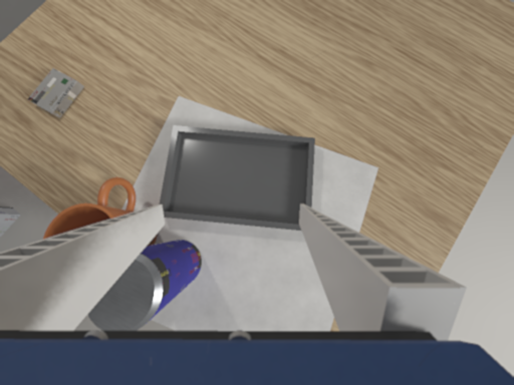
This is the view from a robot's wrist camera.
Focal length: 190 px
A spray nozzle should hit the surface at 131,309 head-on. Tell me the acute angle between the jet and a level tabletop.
Approx. 90 degrees.
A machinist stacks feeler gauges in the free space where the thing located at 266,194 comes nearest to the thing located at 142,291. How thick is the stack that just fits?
Approx. 3.0 centimeters.
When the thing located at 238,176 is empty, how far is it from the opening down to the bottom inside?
Approx. 1.4 centimeters.
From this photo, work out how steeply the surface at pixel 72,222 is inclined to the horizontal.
Approx. 86 degrees.
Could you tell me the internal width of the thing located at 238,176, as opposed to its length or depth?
Approx. 12.3 centimeters.
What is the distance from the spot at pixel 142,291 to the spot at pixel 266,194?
Approx. 18.6 centimeters.
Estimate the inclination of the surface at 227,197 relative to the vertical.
Approx. 90 degrees.
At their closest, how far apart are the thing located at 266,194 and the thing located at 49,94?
Approx. 18.8 centimeters.
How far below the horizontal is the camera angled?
Approx. 81 degrees.
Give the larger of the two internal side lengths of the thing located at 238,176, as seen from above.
Approx. 20.0 centimeters.
